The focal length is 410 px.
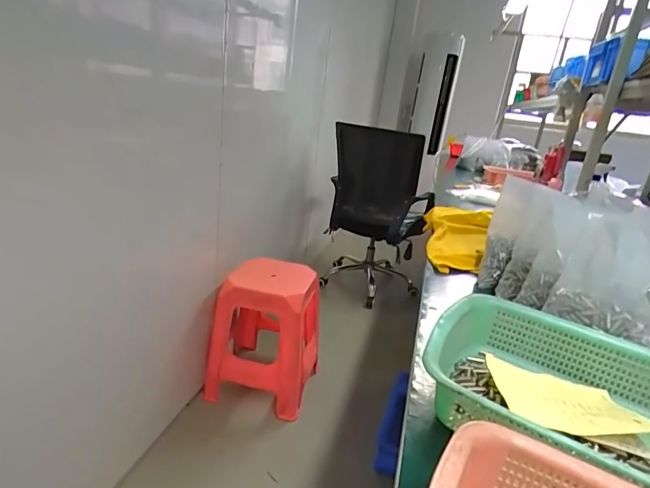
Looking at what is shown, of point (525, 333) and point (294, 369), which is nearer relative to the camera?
point (525, 333)

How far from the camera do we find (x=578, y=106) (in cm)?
143.5

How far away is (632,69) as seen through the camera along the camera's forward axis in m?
1.111

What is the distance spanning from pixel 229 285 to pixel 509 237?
0.891 metres

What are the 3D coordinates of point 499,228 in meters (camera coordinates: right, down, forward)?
(0.363, -0.032, 0.860)

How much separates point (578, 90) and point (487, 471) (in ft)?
4.849

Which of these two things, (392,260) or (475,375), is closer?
(475,375)

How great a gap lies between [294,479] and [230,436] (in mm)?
304

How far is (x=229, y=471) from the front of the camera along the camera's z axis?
129.8 cm

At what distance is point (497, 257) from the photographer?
0.841m

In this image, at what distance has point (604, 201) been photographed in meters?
0.757

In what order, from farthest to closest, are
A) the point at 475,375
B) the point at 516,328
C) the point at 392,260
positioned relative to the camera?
the point at 392,260 > the point at 516,328 > the point at 475,375

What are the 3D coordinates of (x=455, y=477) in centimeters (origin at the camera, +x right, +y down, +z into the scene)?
(8.9, 15.8, 28.1)

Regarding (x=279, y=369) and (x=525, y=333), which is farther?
(x=279, y=369)

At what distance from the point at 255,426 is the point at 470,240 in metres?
0.994

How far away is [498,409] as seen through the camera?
35.9 cm

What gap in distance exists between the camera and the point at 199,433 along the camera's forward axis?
1430 mm

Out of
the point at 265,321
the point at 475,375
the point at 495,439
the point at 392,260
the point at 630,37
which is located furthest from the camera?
the point at 392,260

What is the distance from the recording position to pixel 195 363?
154.0 centimetres

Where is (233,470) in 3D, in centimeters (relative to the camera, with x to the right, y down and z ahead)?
(-28.8, 71.1, 129.9)

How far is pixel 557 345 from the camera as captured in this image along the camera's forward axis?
0.524 meters

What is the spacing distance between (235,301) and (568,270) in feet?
3.457

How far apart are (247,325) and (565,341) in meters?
1.426
